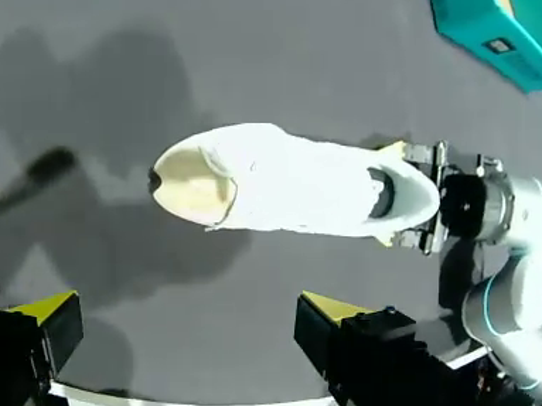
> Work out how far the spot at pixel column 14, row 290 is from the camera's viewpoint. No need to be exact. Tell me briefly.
Depth: 28 centimetres.
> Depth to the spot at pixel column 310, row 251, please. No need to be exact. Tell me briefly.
About 37 centimetres.
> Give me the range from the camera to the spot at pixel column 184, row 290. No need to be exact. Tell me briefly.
Roughly 34 centimetres.
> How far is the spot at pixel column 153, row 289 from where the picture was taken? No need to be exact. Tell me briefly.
Its depth is about 33 centimetres.
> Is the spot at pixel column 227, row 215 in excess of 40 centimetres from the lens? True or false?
False
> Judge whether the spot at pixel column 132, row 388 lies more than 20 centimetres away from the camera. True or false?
True
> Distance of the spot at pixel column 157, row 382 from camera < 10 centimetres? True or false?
False
